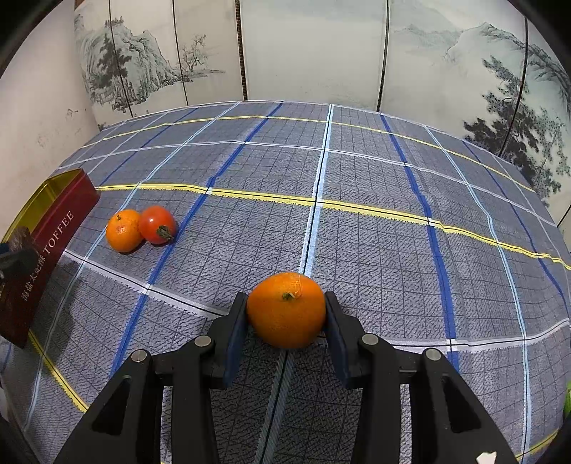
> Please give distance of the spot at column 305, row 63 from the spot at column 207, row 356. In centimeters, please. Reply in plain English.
Straight-line distance, the spot at column 305, row 63 to the spot at column 207, row 356: 81.5 centimeters.
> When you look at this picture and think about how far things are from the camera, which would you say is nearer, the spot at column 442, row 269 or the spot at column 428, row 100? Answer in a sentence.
The nearer to the camera, of the spot at column 442, row 269 and the spot at column 428, row 100, is the spot at column 442, row 269.
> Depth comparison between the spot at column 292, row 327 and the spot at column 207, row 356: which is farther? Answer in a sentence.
Of the spot at column 292, row 327 and the spot at column 207, row 356, the camera is farther from the spot at column 292, row 327.
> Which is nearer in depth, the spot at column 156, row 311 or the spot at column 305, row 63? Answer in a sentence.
Of the spot at column 305, row 63 and the spot at column 156, row 311, the one nearer the lens is the spot at column 156, row 311.
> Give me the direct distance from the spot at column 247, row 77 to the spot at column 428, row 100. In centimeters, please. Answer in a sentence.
As the crow flies, the spot at column 247, row 77 to the spot at column 428, row 100 is 64.2 centimeters.
